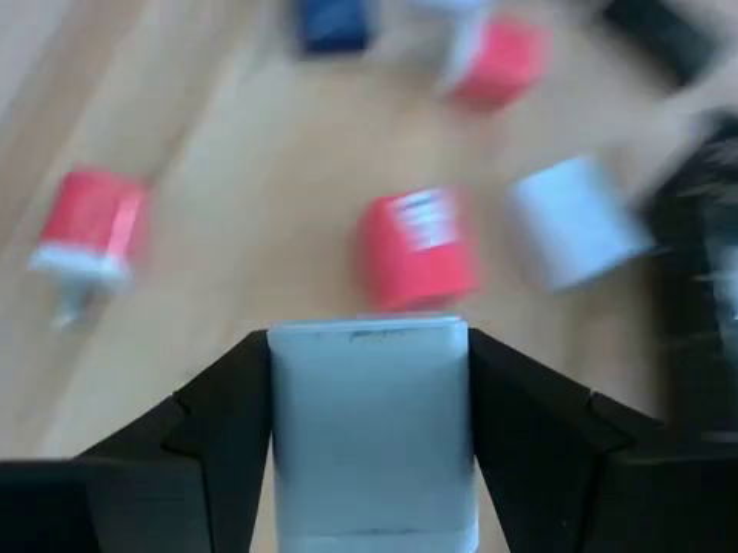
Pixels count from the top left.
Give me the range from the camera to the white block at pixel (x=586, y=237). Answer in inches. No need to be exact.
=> About 8 inches
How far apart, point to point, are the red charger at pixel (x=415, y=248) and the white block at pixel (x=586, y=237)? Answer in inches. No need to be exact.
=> About 3 inches
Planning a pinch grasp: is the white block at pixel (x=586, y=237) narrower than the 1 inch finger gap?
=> No
